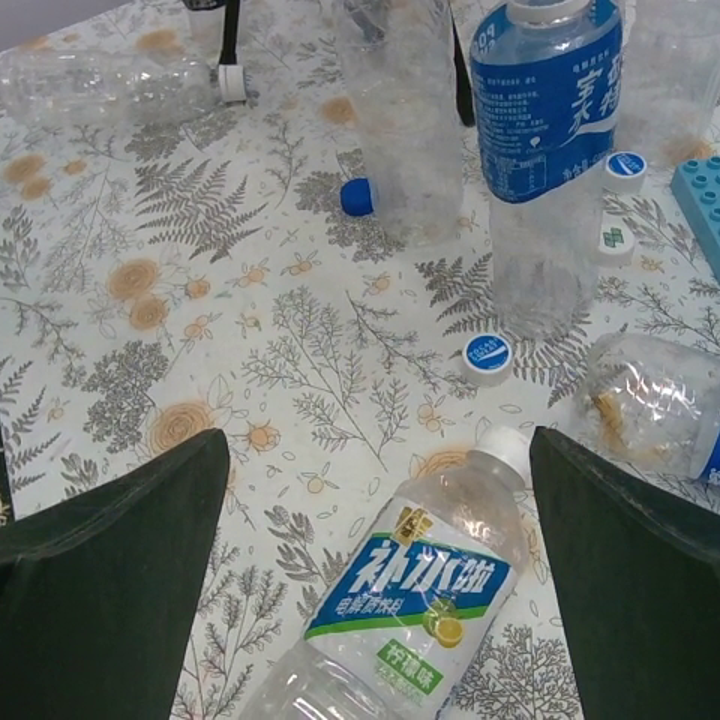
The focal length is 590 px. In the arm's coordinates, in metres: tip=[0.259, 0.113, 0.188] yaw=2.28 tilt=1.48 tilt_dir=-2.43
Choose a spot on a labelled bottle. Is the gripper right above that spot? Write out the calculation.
Labelled bottle: at (395, 630)
Going straight down, the gripper lands at: (413, 567)
Offset right in the image: about -0.008 m
Offset up in the image: about -0.023 m
Image right, in the arm's axes = (cos(yaw), sin(yaw)) = (cos(2.28), sin(2.28)) = (-0.651, 0.759)
Image up, in the arm's axes = (-sin(yaw), cos(yaw)) = (-0.759, -0.651)
Move = offset right * image right + offset up * image up = -0.008 * (-0.651, 0.759) + (-0.023) * (-0.759, -0.651) = (0.023, 0.009) m
New position = tip + move = (0.259, 0.113) + (0.023, 0.009) = (0.282, 0.122) m
Length of the move = sqrt(0.023^2 + 0.009^2) = 0.025 m
Lined up (within 0.02 m)? 0.025 >= 0.02, so no
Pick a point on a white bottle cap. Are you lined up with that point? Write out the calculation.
White bottle cap: at (489, 353)
Going straight down, the gripper lands at: (413, 567)
Offset right in the image: about 0.044 m
Offset up in the image: about 0.136 m
Image right, in the arm's axes = (cos(yaw), sin(yaw)) = (cos(2.28), sin(2.28)) = (-0.651, 0.759)
Image up, in the arm's axes = (-sin(yaw), cos(yaw)) = (-0.759, -0.651)
Move = offset right * image right + offset up * image up = 0.044 * (-0.651, 0.759) + 0.136 * (-0.759, -0.651) = (-0.132, -0.055) m
New position = tip + move = (0.259, 0.113) + (-0.132, -0.055) = (0.127, 0.058) m
Length of the move = sqrt((-0.132)^2 + (-0.055)^2) = 0.143 m
Lined up (within 0.02 m)? 0.143 >= 0.02, so no
